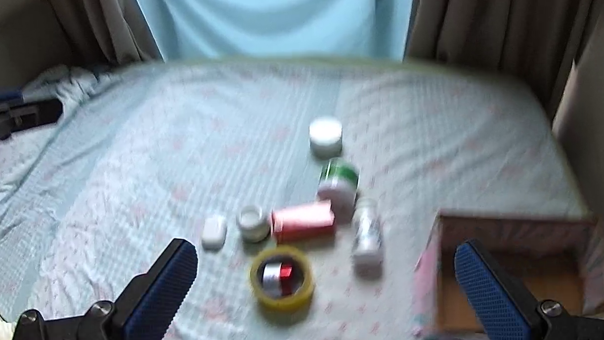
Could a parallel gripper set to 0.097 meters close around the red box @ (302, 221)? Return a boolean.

True

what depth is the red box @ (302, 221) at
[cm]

49.4

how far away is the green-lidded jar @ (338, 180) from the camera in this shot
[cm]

51.9

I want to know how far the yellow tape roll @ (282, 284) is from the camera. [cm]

41.4

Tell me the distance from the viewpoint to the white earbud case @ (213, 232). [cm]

50.7

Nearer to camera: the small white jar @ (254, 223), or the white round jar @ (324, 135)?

small white jar

